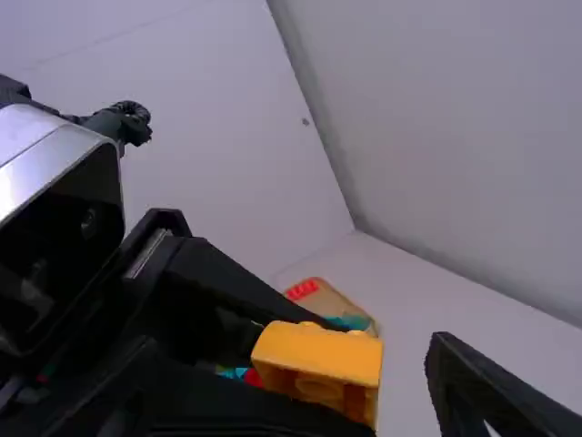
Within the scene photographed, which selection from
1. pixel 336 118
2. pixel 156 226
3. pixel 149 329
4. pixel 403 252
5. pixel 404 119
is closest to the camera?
pixel 149 329

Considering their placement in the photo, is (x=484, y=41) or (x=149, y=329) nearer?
(x=149, y=329)

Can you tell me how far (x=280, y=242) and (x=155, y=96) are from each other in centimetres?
43.1

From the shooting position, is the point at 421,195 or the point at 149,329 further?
the point at 421,195

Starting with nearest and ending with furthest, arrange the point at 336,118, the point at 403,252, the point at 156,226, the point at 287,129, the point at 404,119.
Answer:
the point at 156,226
the point at 404,119
the point at 403,252
the point at 336,118
the point at 287,129

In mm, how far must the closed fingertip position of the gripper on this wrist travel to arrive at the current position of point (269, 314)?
25

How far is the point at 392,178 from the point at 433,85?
232mm

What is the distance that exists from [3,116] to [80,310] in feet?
0.216

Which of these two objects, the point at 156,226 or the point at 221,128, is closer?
the point at 156,226

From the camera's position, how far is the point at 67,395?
0.062 metres

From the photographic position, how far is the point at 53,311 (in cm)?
10.5

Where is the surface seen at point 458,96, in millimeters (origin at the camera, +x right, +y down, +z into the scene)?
(215, -163, 458)

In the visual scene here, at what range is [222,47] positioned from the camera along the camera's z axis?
2.518ft

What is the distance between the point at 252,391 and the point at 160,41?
0.798m

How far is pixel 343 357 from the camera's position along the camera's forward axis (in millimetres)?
90

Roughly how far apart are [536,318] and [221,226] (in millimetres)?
623

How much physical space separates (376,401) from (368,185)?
735 mm

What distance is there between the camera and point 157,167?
2.524ft

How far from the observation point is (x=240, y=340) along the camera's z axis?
12.5 cm

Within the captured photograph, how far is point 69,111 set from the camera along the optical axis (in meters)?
0.701

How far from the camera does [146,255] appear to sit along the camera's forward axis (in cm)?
13.7

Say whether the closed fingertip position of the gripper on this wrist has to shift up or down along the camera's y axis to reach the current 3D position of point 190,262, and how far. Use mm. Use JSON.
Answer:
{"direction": "up", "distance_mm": 21}

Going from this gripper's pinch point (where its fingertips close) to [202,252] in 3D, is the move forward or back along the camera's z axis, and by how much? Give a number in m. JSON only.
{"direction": "forward", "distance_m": 0.036}

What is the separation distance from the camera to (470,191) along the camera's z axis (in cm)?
51.9

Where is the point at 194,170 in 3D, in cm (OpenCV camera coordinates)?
(-21.8, -11.6, 79.3)

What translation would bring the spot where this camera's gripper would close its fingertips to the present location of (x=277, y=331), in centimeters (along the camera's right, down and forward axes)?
(-0.5, -0.4, 0.6)

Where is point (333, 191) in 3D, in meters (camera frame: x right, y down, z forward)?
(0.104, -0.079, 0.905)
